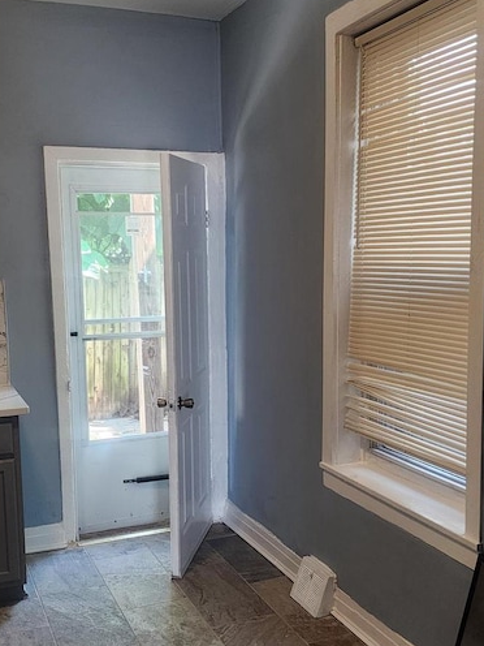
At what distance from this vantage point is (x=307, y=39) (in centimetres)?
313

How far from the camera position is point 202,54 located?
3982mm

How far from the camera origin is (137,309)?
4.03 metres

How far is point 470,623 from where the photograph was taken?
2.16m

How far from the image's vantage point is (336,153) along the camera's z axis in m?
2.91

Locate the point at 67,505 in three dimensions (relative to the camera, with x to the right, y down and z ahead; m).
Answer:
(-0.89, 0.93, 3.83)

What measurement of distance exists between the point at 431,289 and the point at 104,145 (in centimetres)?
198

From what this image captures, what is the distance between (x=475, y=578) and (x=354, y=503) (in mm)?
733

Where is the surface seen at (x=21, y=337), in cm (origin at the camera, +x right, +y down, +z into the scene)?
(-107, 8, 371)

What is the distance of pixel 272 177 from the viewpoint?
348 cm

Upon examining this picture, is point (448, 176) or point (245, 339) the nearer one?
point (448, 176)

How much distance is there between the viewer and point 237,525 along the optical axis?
399 cm

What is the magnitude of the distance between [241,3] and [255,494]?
237cm

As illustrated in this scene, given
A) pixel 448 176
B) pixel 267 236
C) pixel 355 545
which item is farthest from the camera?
pixel 267 236

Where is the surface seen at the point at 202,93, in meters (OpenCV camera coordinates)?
(-0.20, -1.18, 4.00)

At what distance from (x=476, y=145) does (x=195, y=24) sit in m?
2.23

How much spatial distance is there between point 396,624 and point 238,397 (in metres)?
1.59

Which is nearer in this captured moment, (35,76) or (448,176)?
(448,176)

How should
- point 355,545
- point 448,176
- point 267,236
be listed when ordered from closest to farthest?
1. point 448,176
2. point 355,545
3. point 267,236

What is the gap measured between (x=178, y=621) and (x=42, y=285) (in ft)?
5.62

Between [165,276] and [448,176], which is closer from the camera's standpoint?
[448,176]

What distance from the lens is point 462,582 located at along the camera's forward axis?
230 cm

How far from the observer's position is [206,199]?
13.0ft
